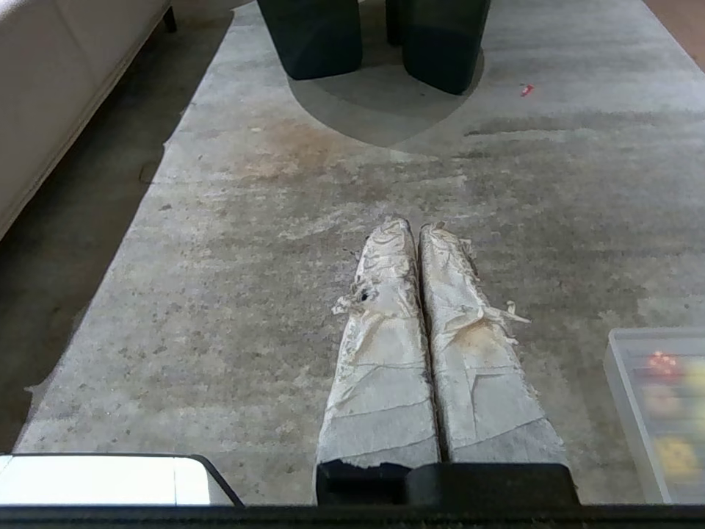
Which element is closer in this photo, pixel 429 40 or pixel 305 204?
pixel 305 204

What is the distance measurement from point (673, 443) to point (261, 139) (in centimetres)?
110.4

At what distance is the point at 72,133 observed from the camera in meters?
1.111

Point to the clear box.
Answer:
(703,414)

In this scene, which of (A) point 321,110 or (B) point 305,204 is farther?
(A) point 321,110

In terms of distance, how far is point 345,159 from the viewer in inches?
46.20

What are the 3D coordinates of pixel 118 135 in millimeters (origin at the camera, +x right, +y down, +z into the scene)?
(-658, -362, 1353)

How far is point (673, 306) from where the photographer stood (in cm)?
80.6

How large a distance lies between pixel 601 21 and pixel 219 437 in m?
1.749

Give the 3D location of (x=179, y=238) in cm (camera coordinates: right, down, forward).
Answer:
(-37.9, -5.7, 105.0)

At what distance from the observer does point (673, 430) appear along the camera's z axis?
674mm

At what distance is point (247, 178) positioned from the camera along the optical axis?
116.1cm

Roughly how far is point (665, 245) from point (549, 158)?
0.329 m

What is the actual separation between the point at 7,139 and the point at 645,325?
1.223m

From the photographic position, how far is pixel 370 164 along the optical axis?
1.146 meters

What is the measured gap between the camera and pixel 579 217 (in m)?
0.967

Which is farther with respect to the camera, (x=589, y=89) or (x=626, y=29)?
(x=626, y=29)

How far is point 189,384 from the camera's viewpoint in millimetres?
822
